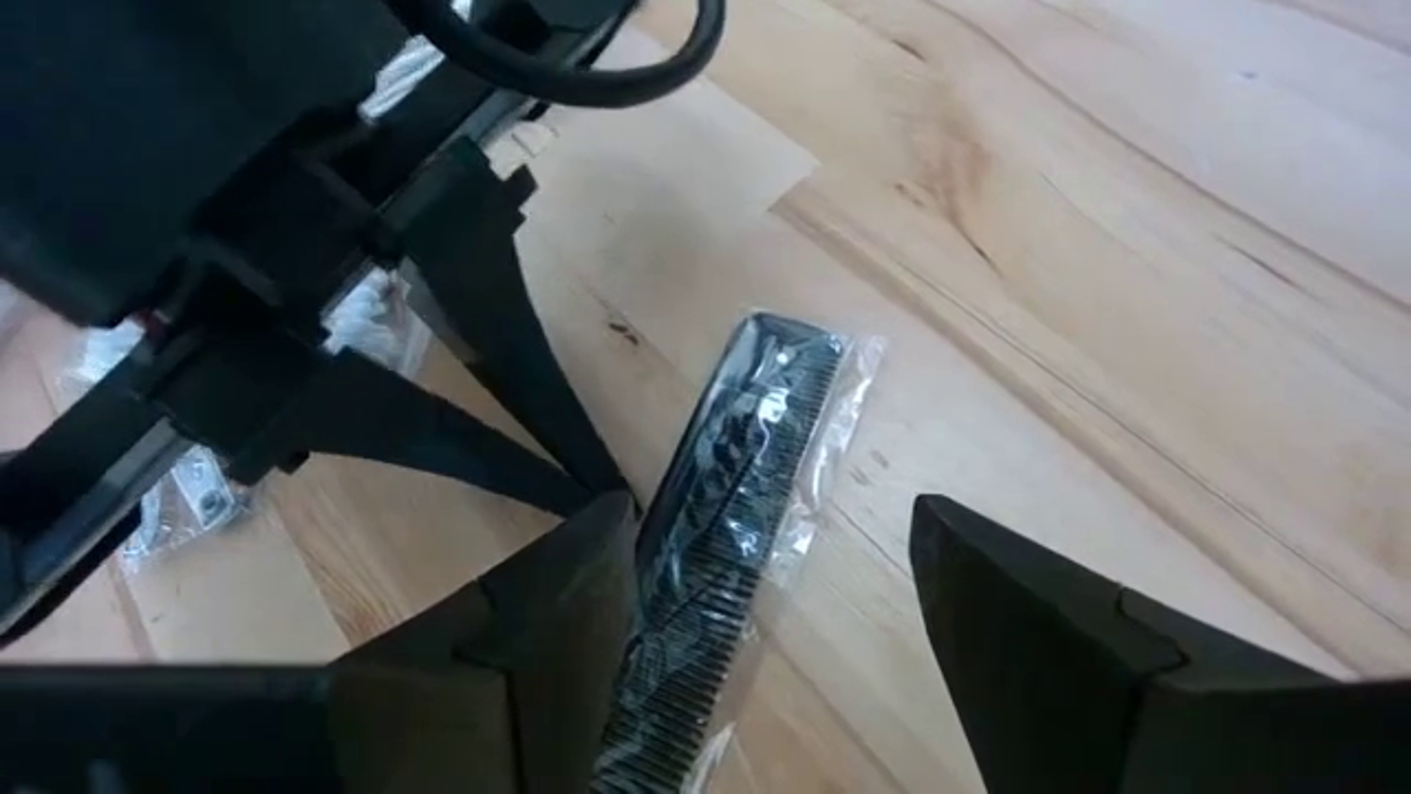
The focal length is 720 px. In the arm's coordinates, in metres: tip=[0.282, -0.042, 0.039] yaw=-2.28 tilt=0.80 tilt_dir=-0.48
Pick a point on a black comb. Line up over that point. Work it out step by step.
Black comb: at (717, 508)
Going straight down, the gripper lands at: (808, 580)
Gap right in the picture: about -0.020 m
Gap up in the picture: about 0.017 m
Picture right, in the arm's axes = (cos(yaw), sin(yaw)) = (cos(-2.28), sin(-2.28)) = (-0.651, -0.759)
Picture up, in the arm's axes = (-sin(yaw), cos(yaw)) = (0.759, -0.651)
Move = gap right * picture right + gap up * picture up = -0.020 * (-0.651, -0.759) + 0.017 * (0.759, -0.651) = (0.026, 0.004) m
Goal = tip + move = (0.282, -0.042) + (0.026, 0.004) = (0.308, -0.038) m
Distance to move = sqrt(0.026^2 + 0.004^2) = 0.026 m
Lined up before the move (within 0.02 m)? 0.026 >= 0.02, so no
